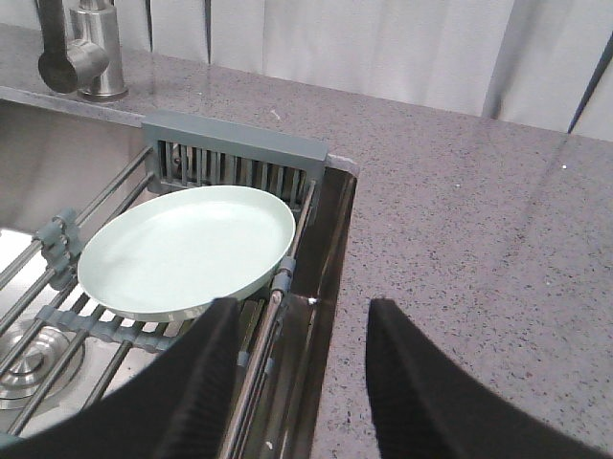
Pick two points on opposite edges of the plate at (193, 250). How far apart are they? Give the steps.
Actual span ≈ 17.8 cm
Opposite edges: (84, 291), (291, 214)
Span in the image = √((291 - 84)² + (291 - 214)²) = 221 px
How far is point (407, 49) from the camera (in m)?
0.590
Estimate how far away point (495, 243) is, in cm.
39.8
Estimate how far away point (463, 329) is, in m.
0.315
